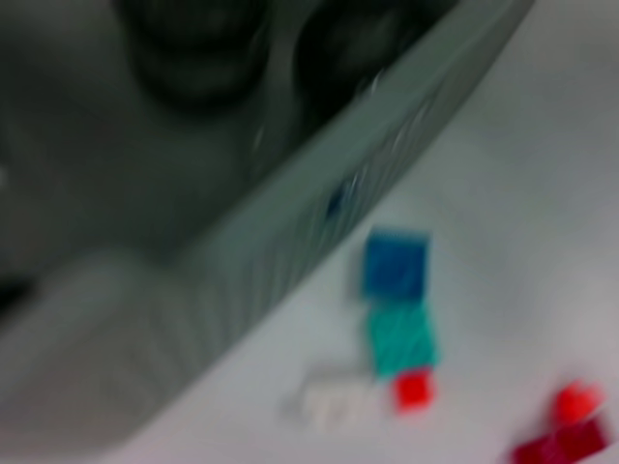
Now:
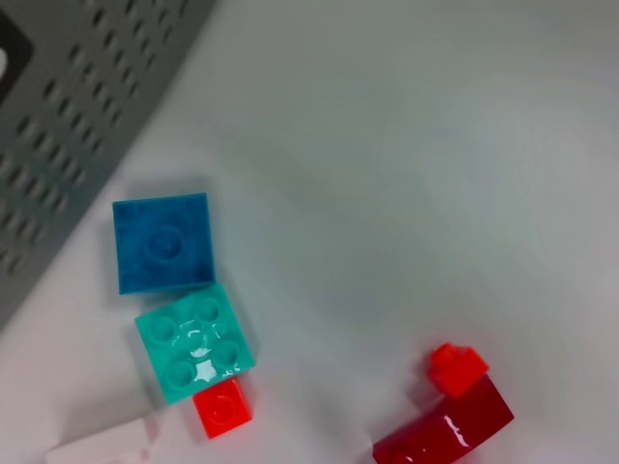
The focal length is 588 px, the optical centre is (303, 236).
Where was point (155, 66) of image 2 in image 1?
[424, 155]
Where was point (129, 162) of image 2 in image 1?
[376, 213]
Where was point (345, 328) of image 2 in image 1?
[505, 360]
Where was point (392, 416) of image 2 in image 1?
[530, 431]
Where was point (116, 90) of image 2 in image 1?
[413, 162]
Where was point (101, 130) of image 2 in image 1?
[394, 184]
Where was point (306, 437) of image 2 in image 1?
[466, 429]
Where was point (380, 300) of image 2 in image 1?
[532, 347]
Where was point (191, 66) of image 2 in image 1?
[427, 162]
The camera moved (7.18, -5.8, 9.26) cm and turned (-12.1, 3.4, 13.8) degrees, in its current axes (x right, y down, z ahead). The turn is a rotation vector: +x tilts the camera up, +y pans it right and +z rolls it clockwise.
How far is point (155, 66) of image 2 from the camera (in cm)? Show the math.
In image 1: (424, 155)
Lens distortion: small
Corrected for the turn = (424, 155) rotated by (12.1, -3.4, -13.8) degrees = (355, 1)
Parallax in x = 355 - 155 = 200 px
Pixels from centre = 355 - 303 = 52 px
Depth = (focal length * move right - pixels from centre * move ahead) / parallax = (588 * 7.18 - 52 * 9.26) / 200 = (4221.84 - 481.52) / 200 = 3740.32 / 200 = 18.7 cm
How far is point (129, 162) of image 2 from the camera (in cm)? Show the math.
In image 1: (376, 213)
Lens distortion: small
Corrected for the turn = (376, 213) rotated by (12.1, -3.4, -13.8) degrees = (320, 74)
Parallax in x = 320 - 129 = 191 px
Pixels from centre = 320 - 303 = 17 px
Depth = (focal length * move right - pixels from centre * move ahead) / parallax = (588 * 7.18 - 17 * 9.26) / 191 = (4221.84 - 157.42) / 191 = 4064.42 / 191 = 21.3 cm
